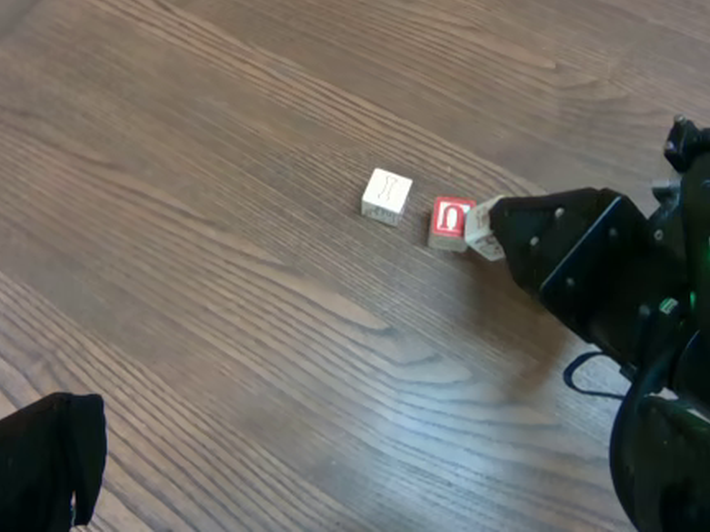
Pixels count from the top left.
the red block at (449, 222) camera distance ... 38.8 cm.
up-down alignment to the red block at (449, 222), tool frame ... 8.9 cm down.
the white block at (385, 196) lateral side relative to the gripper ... Right.
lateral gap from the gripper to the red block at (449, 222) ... 7.4 cm right.
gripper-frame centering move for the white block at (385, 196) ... 2.9 cm right and 7.6 cm down.
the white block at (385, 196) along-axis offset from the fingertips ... 30.0 cm.
